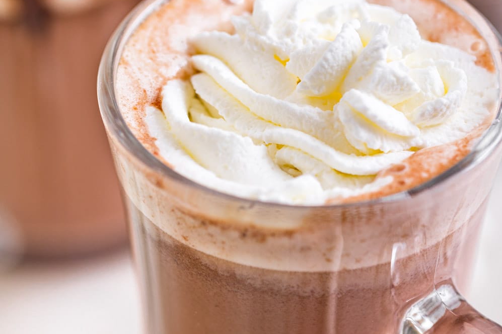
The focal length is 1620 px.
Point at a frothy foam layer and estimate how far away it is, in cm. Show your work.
Pixel: (291, 222)
Endpoints: (117, 95), (489, 184)
Size in the image = sqrt((489 - 117)**2 + (184 - 95)**2) = 382 px
Real size ~ 6.8 cm
Distance from the camera = focal length * real size / size in the image = 1620 * 6.8 / 382 = 28.8 cm
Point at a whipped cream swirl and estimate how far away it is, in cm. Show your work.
Pixel: (315, 96)
Endpoints: (149, 123), (495, 75)
Size in the image = sqrt((495 - 149)**2 + (123 - 75)**2) = 349 px
Real size ~ 6.3 cm
Distance from the camera = focal length * real size / size in the image = 1620 * 6.3 / 349 = 29.2 cm
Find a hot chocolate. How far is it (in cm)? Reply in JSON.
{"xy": [318, 233], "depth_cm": 27.8}
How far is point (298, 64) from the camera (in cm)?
29.3
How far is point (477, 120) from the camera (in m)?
0.29
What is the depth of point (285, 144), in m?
0.29
